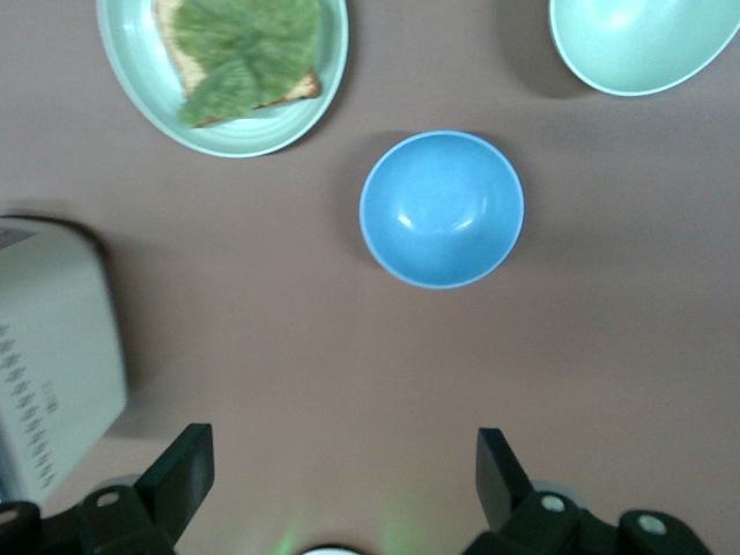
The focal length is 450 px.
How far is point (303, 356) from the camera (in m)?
0.508
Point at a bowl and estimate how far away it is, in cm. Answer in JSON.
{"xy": [443, 199], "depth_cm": 41.1}
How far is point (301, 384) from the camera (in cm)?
52.3
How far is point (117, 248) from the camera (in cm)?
46.7
